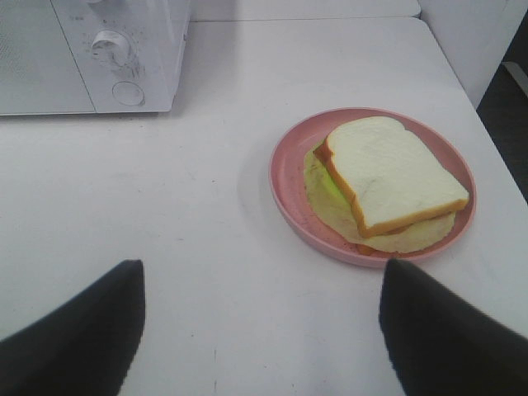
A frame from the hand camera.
Operator: How far forward must the end effector still travel before its fingertips come level with the pink plate at (289,186) (inches)? Digits only.
Robot: 12.5
Operator: I need to center on the pink plate at (289,186). Shift left or right?
Robot: right
